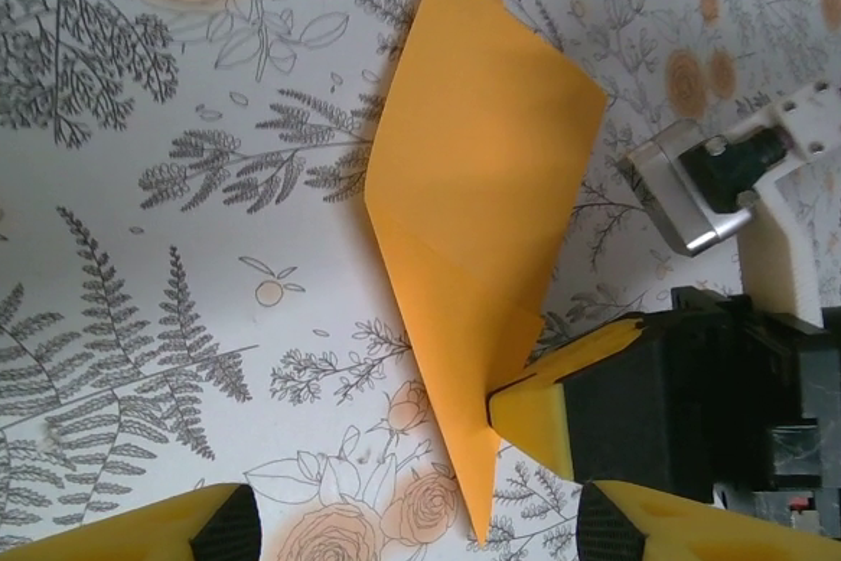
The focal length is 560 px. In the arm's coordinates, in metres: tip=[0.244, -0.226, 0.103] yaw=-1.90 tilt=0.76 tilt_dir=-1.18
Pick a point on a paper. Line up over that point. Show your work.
Paper: at (482, 186)
Going straight down, the gripper lands at: (242, 425)
Error right in the picture ≈ 0.092 m
Error up in the picture ≈ 0.080 m
Picture right, in the arm's axes = (cos(yaw), sin(yaw)) = (cos(-1.90), sin(-1.90)) = (-0.323, -0.946)
Picture up, in the arm's axes = (-sin(yaw), cos(yaw)) = (0.946, -0.323)
Move = error right * picture right + error up * picture up = 0.092 * (-0.323, -0.946) + 0.080 * (0.946, -0.323) = (0.046, -0.113) m
Target = tip + move = (0.244, -0.226) + (0.046, -0.113) = (0.290, -0.339) m
Length of the move = sqrt(0.046^2 + (-0.113)^2) = 0.122 m
Lined up before moving (within 0.02 m)? 0.122 >= 0.02, so no
